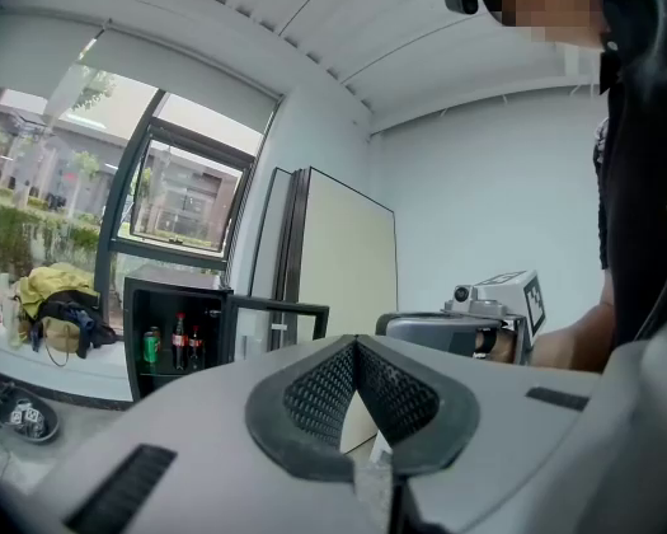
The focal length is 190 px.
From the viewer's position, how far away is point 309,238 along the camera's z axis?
1041mm

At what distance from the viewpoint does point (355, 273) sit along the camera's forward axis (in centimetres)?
123.4

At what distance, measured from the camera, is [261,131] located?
135.1cm

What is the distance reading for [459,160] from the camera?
1179 millimetres

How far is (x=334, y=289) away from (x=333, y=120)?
5.197 ft

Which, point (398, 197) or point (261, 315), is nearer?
point (261, 315)

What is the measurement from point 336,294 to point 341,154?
1.31 meters

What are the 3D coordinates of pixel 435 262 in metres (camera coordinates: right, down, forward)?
(0.754, -0.023, 1.308)

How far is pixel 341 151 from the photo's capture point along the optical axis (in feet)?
5.30

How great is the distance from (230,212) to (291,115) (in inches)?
37.10

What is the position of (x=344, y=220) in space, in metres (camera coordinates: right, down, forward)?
(0.073, -0.305, 1.227)

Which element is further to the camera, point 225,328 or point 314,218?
point 314,218

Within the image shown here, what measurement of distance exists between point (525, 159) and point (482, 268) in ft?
2.80

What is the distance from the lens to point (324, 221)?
1121 mm

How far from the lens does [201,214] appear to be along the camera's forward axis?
1.34 metres

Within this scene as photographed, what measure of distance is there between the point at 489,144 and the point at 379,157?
1.09 m

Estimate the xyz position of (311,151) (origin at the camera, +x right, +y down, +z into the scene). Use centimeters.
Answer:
(-19.8, -95.6, 143.6)

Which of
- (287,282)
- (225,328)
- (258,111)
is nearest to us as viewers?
(225,328)

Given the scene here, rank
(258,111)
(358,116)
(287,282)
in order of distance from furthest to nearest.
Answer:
(358,116) > (258,111) > (287,282)

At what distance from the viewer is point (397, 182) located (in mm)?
1609

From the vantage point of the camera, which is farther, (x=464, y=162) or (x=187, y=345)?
(x=464, y=162)

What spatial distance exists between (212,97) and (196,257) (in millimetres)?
1243

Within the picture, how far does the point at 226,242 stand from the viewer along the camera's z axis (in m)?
1.41
